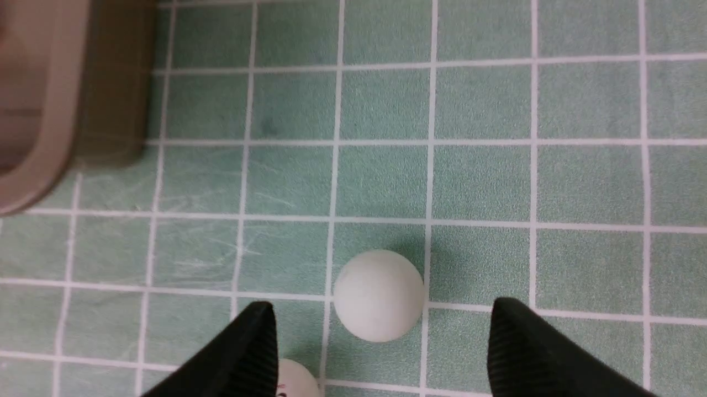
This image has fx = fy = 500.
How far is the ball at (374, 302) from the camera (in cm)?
21.4
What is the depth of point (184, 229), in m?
0.262
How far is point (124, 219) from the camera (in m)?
0.269
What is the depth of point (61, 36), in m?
0.183
